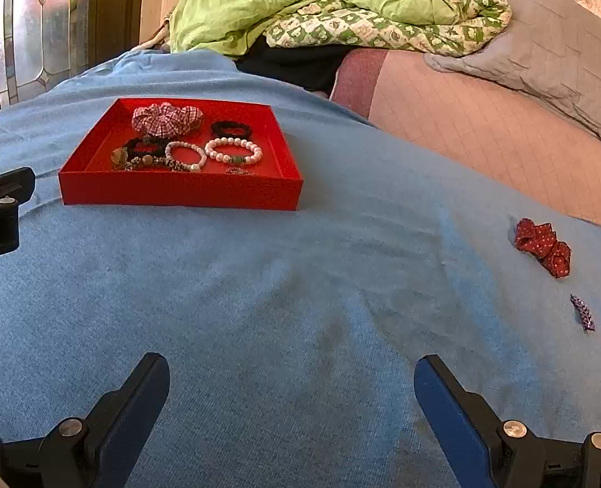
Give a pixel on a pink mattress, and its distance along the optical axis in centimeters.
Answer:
(492, 130), 58.0 centimeters

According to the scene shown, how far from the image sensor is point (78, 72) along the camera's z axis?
890mm

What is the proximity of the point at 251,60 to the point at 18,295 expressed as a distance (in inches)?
28.59

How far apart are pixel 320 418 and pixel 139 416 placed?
0.390ft

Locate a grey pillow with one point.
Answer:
[575,47]

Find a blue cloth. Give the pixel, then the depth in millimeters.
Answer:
[298, 325], 222 millimeters

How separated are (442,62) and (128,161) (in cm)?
61.0

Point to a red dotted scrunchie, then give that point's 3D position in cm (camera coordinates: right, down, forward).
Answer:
(543, 247), at (29.9, -0.1, 34.1)

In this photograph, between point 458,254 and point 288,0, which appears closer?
point 458,254

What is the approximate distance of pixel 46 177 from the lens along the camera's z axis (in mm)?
298

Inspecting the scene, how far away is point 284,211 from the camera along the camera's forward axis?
334mm

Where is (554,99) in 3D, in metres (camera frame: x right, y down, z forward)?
(0.532, -0.311, 0.517)

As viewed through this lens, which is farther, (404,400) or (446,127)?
(446,127)

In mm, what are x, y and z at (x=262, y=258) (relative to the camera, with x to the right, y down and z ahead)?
(-30, 11, 271)

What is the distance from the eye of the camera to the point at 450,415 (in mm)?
81

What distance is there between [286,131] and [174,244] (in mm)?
316

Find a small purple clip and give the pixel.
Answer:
(584,313)

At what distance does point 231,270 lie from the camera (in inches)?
9.94

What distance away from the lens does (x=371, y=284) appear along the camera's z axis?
272 millimetres

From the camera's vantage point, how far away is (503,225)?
41.4cm

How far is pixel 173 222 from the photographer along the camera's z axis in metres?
0.286

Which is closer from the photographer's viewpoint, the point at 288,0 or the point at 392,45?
the point at 392,45
